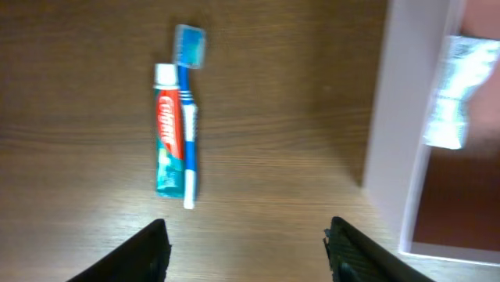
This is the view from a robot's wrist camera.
[request] Is the blue toothbrush at pixel (190, 35) in the direction the gripper goes when it moves left in the camera image?
[reply] yes
[request] Judging by the camera image, is 'the gripper is not to the left of the blue toothbrush at pixel (190, 35)' true or false?
[reply] true
